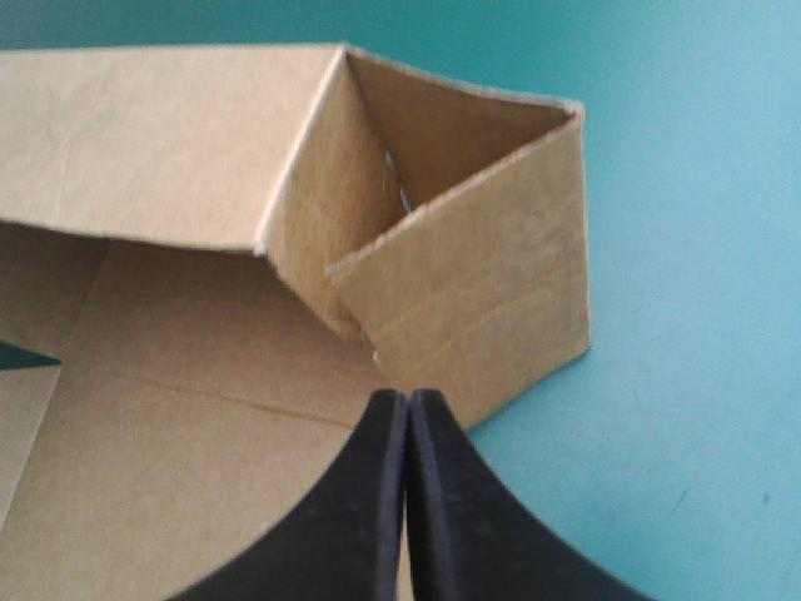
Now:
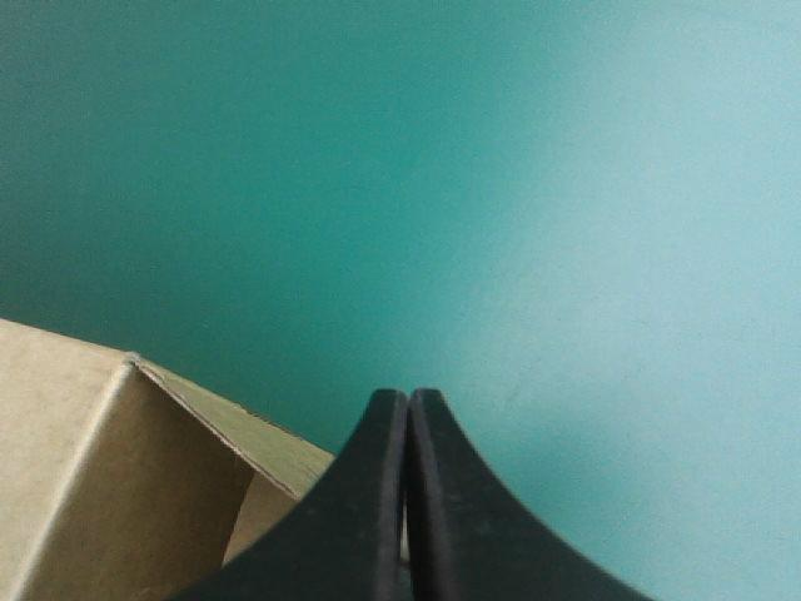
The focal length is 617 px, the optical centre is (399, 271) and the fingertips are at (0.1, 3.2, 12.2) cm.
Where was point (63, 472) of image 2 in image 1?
[310, 106]
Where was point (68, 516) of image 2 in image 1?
[309, 142]
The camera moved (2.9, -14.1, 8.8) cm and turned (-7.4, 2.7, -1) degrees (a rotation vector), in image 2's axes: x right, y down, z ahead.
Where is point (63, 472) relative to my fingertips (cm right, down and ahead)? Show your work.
Match in image 1: (310, 106)
Lens distortion: small
Without the rotation = (310, 106) rotated by (7.4, -2.7, 1) degrees = (279, 13)
Disparity in y = 13 − 472 = -459 px
Pixels from centre = 13 − 271 = -258 px
Depth = (focal length × move down − pixels from centre × move ahead) / disparity = (617 × (-14.1) − (-258) × 8.8) / (-459) = (-8699.7 − (-2270.4)) / (-459) = -6429.3 / (-459) = 14.0 cm
Right of the camera = (x − centre x) × depth / focal length = (63 − 399) × 14.0 / 617 = -7.6 cm
Down from the camera = (y − centre y) × depth / focal length = (472 − 271) × 14.0 / 617 = 4.6 cm
From the fingertips = (right, down, depth) − fingertips = (-7.6, 4.6, 14.0) − (0.1, 3.2, 12.2) = (-7.7, 1.4, 1.8) cm
Is that point where the fingertips would close? no
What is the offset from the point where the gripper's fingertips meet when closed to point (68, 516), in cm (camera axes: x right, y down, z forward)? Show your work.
Match in image 1: (309, 142)
Lens distortion: small
Without the rotation = (309, 142) rotated by (7.4, -2.7, 1) degrees = (278, 53)
Disparity in y = 53 − 516 = -463 px
Pixels from centre = 53 − 271 = -218 px
Depth = (focal length × move down − pixels from centre × move ahead) / disparity = (617 × (-14.1) − (-218) × 8.8) / (-463) = (-8699.7 − (-1918.4)) / (-463) = -6781.3 / (-463) = 14.6 cm
Right of the camera ≈ -7.7 cm
Down from the camera ≈ 5.7 cm
From the fingertips = (right, down, depth) − fingertips = (-7.7, 5.7, 14.6) − (0.1, 3.2, 12.2) = (-7.8, 2.5, 2.4) cm
Is that point where the fingertips would close? no
